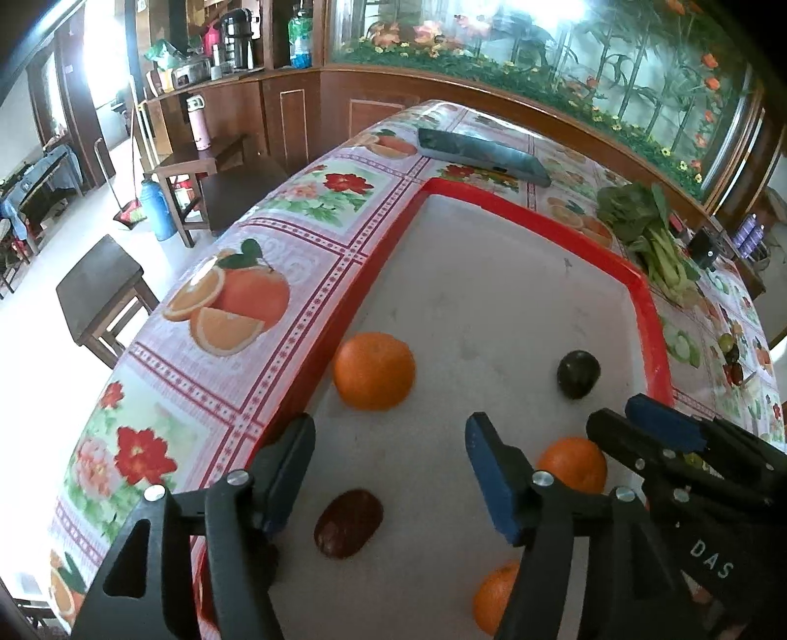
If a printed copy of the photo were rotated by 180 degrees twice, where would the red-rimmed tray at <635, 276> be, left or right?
Right
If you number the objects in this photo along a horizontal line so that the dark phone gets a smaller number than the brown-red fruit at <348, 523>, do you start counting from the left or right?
Right
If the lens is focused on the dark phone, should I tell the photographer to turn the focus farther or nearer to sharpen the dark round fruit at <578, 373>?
Nearer
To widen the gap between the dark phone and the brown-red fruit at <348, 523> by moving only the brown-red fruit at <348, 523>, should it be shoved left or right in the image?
Left
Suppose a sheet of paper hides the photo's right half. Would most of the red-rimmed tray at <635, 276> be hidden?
Yes
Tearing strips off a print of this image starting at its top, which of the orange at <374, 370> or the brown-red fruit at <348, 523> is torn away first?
The orange
